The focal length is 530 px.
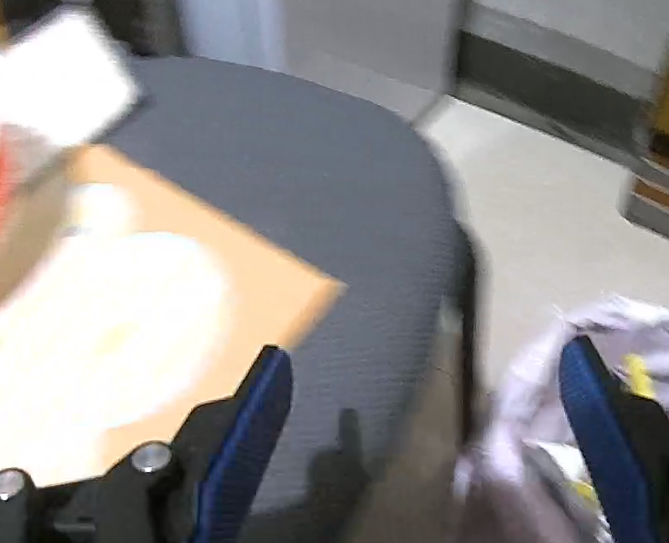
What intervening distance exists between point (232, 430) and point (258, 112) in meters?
0.23

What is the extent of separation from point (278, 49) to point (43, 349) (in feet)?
1.65

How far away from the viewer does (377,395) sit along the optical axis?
0.621 feet

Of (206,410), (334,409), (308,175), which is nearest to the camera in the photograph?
(206,410)

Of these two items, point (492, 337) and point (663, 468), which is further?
point (492, 337)

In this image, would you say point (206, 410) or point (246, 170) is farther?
point (246, 170)

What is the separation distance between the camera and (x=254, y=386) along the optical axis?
0.10m

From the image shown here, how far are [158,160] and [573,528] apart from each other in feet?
1.08

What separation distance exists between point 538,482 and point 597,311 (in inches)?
7.02

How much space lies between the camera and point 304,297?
0.682ft

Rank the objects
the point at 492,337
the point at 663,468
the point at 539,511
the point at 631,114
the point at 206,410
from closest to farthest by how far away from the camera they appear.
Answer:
the point at 663,468, the point at 206,410, the point at 539,511, the point at 492,337, the point at 631,114

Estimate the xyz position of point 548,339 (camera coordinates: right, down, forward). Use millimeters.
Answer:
(164, 55, 382)

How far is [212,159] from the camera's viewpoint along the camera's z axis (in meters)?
0.27

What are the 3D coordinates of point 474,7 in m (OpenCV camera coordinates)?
(0.274, -0.541, 0.951)

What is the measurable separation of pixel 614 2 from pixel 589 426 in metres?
0.97

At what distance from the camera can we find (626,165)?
0.96 metres

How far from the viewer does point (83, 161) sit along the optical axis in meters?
0.28

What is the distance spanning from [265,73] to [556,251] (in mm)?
676

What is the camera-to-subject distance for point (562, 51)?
0.90m

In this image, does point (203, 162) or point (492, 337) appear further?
point (492, 337)

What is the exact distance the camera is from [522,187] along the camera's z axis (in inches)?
36.53

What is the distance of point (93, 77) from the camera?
1.005ft

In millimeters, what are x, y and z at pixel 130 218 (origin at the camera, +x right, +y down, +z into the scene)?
(-101, -24, 246)
